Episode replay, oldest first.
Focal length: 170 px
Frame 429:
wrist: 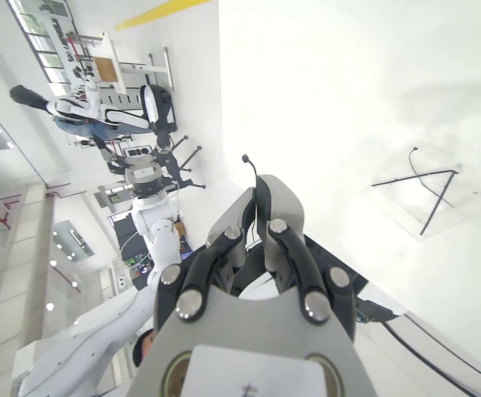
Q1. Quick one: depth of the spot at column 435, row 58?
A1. 185 mm

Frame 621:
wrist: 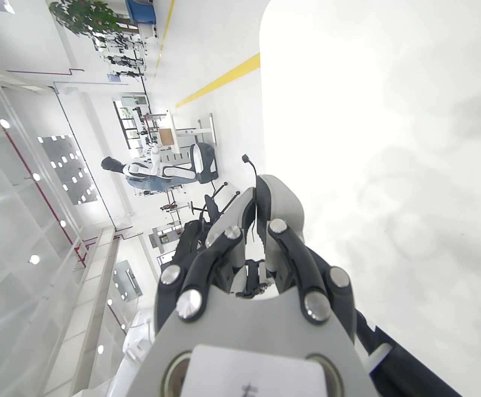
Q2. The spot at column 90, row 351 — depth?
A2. 3638 mm

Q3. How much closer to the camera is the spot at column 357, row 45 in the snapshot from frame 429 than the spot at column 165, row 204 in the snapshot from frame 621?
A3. 5365 mm

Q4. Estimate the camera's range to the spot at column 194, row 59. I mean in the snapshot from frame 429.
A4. 1729 mm

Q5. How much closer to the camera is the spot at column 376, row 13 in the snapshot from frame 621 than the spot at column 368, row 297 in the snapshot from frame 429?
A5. 483 mm

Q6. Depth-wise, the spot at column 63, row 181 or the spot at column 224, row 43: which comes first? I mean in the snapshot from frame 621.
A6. The spot at column 224, row 43

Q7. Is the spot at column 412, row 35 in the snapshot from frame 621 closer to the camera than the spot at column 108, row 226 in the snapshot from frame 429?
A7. Yes

